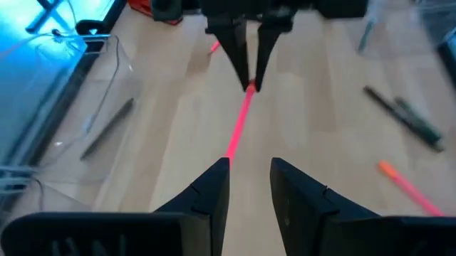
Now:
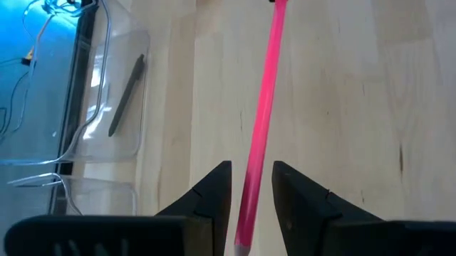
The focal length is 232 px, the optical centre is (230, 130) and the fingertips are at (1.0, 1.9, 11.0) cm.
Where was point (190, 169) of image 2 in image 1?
[152, 200]
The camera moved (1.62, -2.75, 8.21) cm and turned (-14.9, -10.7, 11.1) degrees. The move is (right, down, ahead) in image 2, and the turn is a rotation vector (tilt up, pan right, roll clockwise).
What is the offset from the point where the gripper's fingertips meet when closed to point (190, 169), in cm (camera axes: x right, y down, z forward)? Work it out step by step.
In image 1: (152, 200)
Lens distortion: small
Without the rotation = (152, 200) rotated by (14.9, 10.7, -11.1) degrees = (208, 145)
Parallax in y = 145 - 169 = -24 px
Pixels from centre = 145 - 130 = 15 px
Depth = (focal length × move down - pixels from centre × move ahead) / parallax = (232 × (-2.75) - 15 × 8.21) / (-24) = (-638 - 123.15) / (-24) = -761.15 / (-24) = 31.7 cm
Right of the camera = (x - centre x) × depth / focal length = (190 - 230) × 31.7 / 232 = -5.5 cm
Down from the camera = (y - centre y) × depth / focal length = (169 - 130) × 31.7 / 232 = 5.3 cm
Offset = (right, down, depth) - fingertips = (-5.5, 5.3, 31.7) - (1.0, 1.9, 11.0) = (-6.5, 3.4, 20.7) cm
If I closed now, would that point be between the fingertips? no
